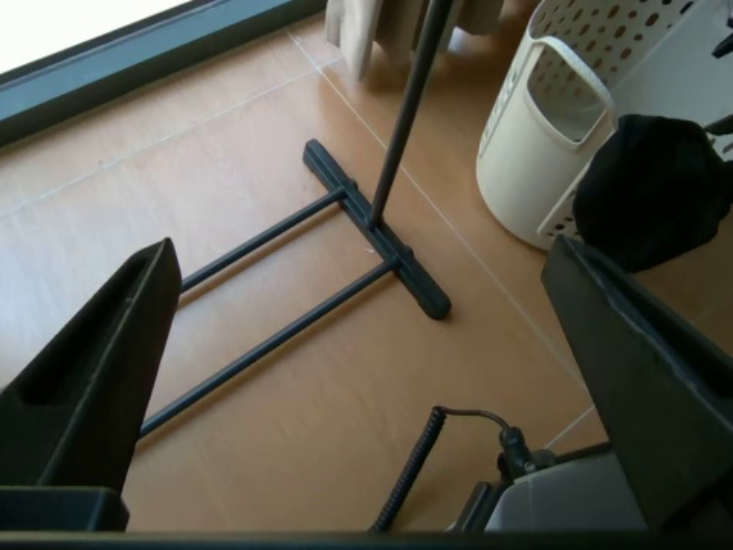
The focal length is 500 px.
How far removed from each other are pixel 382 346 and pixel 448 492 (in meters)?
0.245

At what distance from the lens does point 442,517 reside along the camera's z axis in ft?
2.472

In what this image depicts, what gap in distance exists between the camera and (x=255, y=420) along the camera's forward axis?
768mm

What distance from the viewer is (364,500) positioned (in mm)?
746

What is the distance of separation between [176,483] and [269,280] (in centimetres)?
35.0

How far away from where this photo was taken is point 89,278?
82.2 centimetres

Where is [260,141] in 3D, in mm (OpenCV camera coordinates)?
(-211, -263, 972)

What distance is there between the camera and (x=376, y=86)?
3.486ft

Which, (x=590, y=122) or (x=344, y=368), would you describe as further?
(x=590, y=122)

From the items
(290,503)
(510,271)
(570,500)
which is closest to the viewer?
(570,500)

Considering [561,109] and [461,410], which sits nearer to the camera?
[461,410]

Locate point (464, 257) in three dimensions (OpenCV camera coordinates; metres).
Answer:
(0.175, -0.032, 0.930)

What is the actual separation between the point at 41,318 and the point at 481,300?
29.39 inches

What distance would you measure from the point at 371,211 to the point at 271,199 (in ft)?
0.654

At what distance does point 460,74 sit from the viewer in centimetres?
110.7

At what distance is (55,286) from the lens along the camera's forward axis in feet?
2.657

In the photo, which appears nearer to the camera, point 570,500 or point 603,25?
point 570,500

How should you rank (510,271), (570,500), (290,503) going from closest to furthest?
1. (570,500)
2. (290,503)
3. (510,271)

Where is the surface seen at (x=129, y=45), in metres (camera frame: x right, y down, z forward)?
(-0.459, -0.444, 0.929)

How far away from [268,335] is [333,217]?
25.2 cm

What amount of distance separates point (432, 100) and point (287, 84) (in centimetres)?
30.6

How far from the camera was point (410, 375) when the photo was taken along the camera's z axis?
0.831 metres

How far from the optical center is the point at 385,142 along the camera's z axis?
1009 mm
